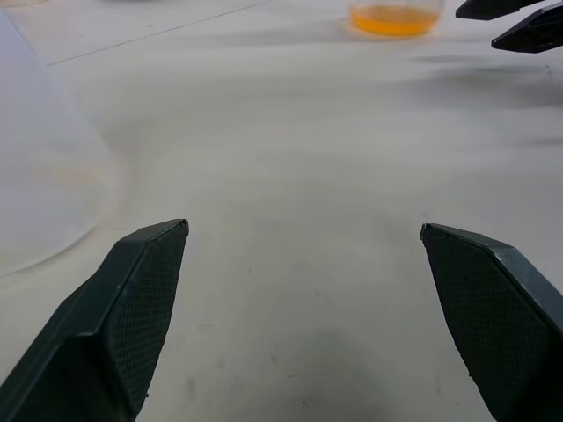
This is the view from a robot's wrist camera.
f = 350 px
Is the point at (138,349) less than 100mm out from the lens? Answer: yes
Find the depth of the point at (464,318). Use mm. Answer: 78mm
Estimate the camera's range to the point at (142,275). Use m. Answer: 0.068m
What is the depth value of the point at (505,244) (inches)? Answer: 2.9in
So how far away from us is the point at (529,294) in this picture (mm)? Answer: 61mm
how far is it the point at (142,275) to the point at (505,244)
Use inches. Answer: 3.0in
